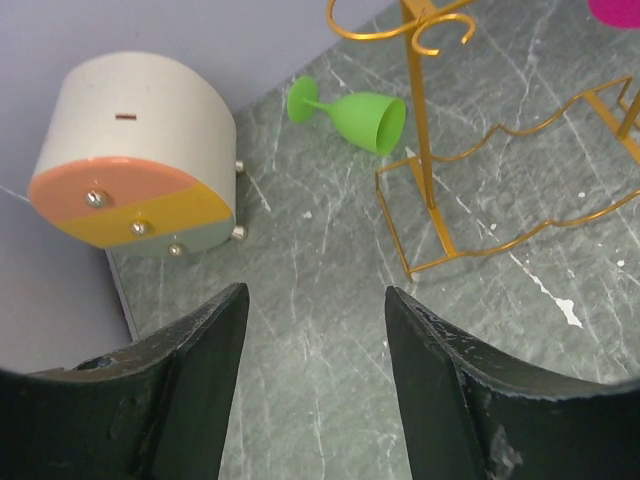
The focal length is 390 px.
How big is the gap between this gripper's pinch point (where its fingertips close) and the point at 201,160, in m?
0.36

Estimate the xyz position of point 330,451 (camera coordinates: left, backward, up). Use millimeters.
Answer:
(-14, -461, -248)

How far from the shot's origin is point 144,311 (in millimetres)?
618

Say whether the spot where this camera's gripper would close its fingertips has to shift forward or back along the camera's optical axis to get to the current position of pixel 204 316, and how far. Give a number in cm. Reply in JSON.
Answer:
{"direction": "back", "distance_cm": 4.2}

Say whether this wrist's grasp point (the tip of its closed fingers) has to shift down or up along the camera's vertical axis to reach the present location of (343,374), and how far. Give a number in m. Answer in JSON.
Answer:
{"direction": "down", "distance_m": 0.147}

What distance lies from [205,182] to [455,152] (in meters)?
0.35

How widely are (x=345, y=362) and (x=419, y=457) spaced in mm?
410

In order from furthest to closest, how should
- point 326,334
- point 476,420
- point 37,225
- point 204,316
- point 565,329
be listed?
point 37,225, point 326,334, point 565,329, point 204,316, point 476,420

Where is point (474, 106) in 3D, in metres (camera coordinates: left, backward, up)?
(-0.232, -0.580, 0.203)

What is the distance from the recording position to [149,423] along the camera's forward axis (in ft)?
0.21

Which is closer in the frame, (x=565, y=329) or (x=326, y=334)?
(x=565, y=329)

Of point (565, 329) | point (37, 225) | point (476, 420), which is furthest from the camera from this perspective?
point (37, 225)

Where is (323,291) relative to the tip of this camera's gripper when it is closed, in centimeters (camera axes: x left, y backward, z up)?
(-0.5, -39.1, -4.8)

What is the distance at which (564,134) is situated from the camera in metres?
0.52

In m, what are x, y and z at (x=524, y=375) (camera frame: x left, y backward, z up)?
(-0.037, -0.069, -0.024)

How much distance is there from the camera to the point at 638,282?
1.417 ft

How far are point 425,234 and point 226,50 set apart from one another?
0.43 metres

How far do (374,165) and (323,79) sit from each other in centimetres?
21.3

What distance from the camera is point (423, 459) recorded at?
9.4 centimetres

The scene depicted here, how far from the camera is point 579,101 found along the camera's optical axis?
53.3cm

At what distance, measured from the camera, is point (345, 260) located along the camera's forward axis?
54.8 centimetres

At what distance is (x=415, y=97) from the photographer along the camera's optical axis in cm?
32.6

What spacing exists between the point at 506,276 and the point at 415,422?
1.399 ft

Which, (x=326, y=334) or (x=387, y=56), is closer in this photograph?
(x=326, y=334)

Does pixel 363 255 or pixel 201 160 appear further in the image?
pixel 363 255

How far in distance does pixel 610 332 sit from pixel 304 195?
424 mm

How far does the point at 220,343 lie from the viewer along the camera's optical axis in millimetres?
109
